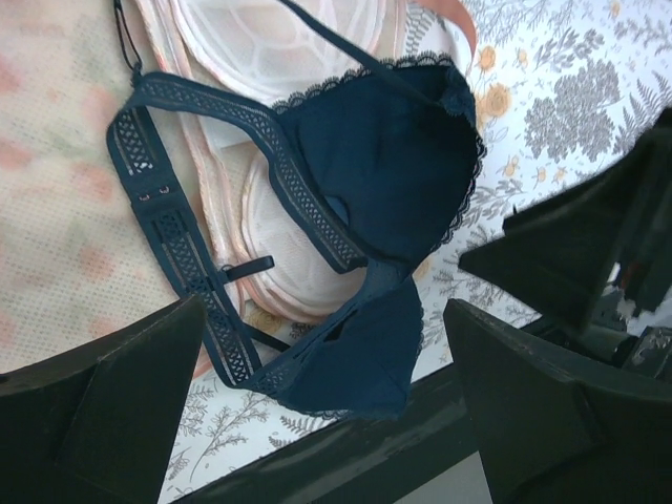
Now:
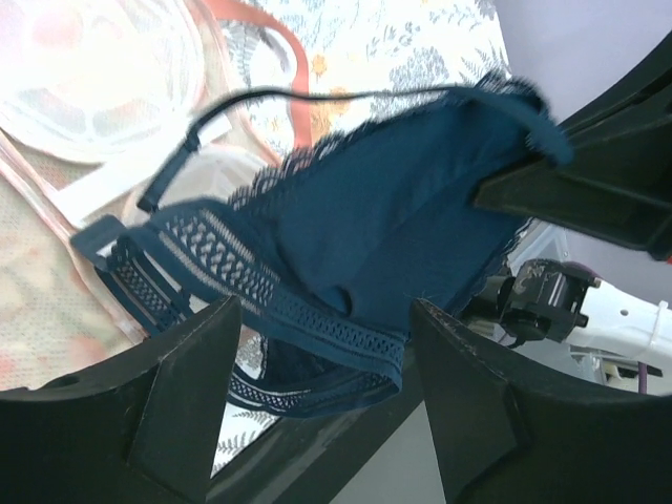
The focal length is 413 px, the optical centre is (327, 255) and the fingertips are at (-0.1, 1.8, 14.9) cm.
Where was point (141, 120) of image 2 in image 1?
[302, 70]
